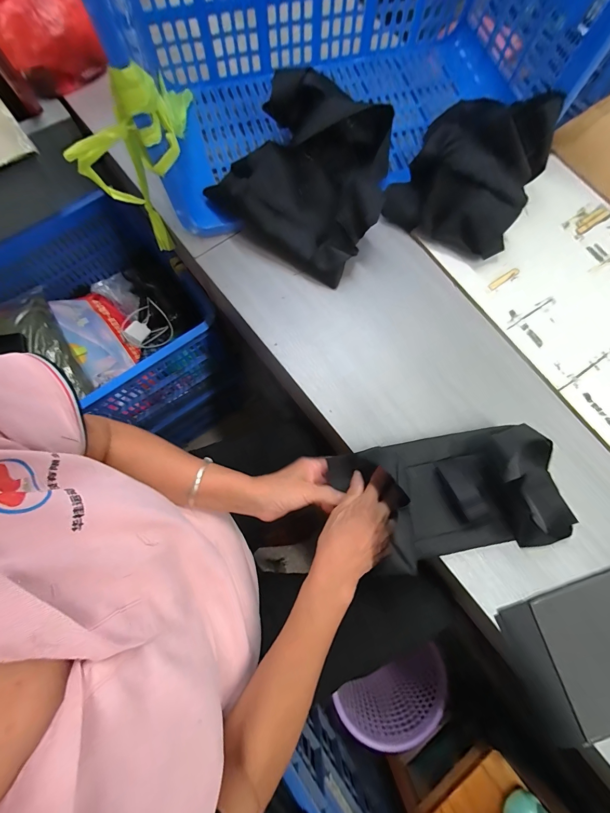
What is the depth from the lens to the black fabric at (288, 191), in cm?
50.8
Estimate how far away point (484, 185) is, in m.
0.428
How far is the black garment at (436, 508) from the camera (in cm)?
40.4
